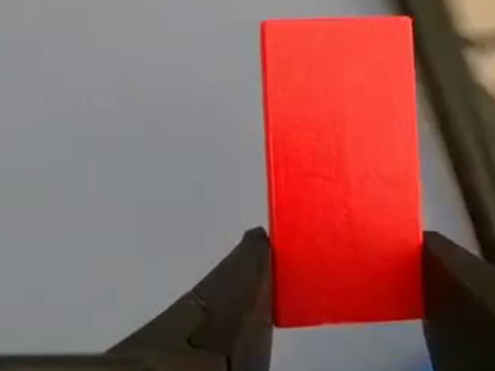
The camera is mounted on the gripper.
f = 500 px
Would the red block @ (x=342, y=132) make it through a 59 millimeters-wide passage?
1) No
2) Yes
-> 2) Yes
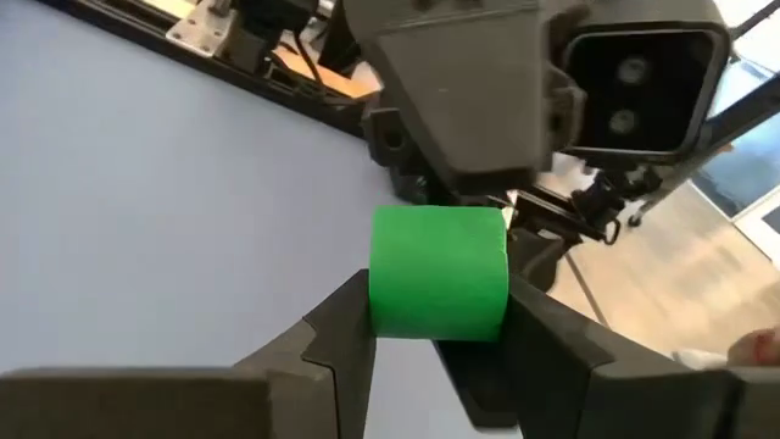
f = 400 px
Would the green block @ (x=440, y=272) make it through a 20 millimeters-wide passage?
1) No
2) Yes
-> 1) No
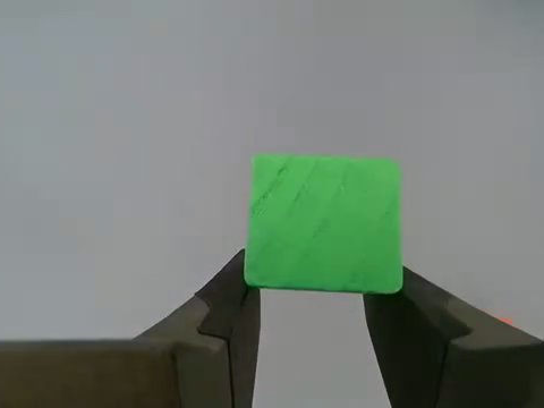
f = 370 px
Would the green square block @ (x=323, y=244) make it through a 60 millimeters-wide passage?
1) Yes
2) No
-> 1) Yes
